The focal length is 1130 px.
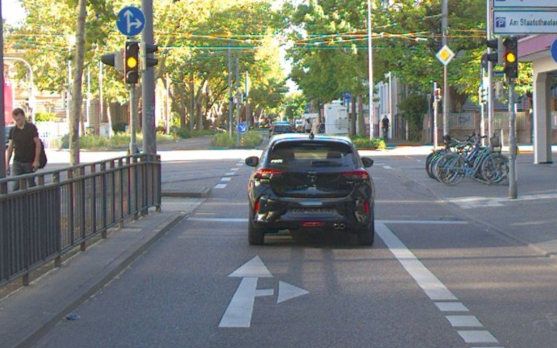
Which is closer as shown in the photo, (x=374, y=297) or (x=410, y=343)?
(x=410, y=343)

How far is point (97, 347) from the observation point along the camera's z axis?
8.13m

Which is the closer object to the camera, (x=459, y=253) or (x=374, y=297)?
(x=374, y=297)

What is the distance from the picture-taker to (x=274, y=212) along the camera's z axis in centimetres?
1433

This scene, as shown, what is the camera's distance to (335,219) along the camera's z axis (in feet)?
47.0

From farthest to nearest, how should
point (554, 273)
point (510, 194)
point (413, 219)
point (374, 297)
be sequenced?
point (510, 194)
point (413, 219)
point (554, 273)
point (374, 297)

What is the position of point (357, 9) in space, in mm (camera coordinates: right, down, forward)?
(4658, -9232, 66178)

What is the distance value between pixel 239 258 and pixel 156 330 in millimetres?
4970

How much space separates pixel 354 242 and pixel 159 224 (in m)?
3.24

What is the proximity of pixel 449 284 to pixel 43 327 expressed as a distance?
14.9 ft

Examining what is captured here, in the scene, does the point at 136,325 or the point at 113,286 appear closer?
the point at 136,325

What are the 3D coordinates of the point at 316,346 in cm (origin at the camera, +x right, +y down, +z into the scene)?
(28, 118, 821)

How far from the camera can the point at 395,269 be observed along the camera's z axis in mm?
12808

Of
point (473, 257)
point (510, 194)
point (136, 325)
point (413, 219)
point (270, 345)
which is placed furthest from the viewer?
point (510, 194)

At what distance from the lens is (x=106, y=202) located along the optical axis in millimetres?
14768

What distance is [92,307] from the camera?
998 centimetres

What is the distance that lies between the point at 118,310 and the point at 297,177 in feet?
16.4

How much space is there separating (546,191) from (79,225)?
14.0 meters

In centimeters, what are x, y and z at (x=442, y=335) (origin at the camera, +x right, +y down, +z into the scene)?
(125, 117, 866)

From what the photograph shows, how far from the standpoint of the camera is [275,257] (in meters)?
13.9

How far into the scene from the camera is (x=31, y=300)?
32.2ft

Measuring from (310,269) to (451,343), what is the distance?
4620 millimetres

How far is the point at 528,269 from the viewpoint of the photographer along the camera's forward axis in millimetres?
12689
